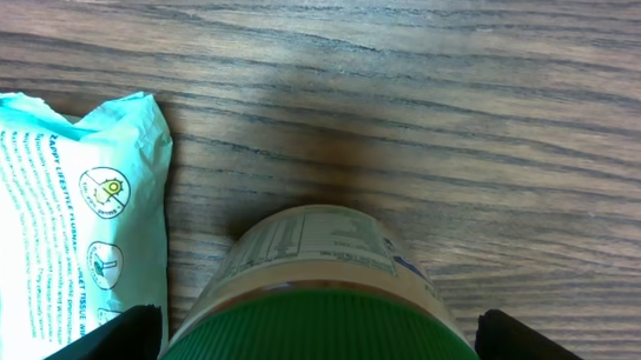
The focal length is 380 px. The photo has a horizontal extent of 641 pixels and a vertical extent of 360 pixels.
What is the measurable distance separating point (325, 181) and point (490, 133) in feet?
0.173

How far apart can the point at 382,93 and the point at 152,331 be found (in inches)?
3.53

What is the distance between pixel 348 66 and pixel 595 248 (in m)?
0.100

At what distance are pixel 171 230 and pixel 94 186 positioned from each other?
0.035 metres

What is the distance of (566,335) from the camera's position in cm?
12.9

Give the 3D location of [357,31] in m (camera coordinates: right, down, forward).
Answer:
(0.011, -0.044, 0.112)

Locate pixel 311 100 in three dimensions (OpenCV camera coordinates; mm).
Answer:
(-3, -24, 116)

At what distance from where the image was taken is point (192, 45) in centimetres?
11.3

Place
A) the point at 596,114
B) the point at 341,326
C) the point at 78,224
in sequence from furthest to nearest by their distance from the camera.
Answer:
the point at 596,114, the point at 78,224, the point at 341,326

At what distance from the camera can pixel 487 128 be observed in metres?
0.117

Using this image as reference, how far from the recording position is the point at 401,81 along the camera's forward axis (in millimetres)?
115

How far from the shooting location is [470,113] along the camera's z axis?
0.116 m

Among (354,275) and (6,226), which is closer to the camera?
(354,275)

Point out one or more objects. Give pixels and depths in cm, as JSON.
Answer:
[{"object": "green ribbed lid", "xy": [324, 342], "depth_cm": 6.1}, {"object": "pale label", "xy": [314, 242], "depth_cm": 9.0}, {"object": "teal packet", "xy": [43, 213], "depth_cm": 9.7}]

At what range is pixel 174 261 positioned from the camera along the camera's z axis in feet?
0.411

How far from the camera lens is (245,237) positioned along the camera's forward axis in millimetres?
116

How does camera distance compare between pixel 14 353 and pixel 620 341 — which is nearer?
pixel 14 353

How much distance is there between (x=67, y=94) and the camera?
4.57 inches
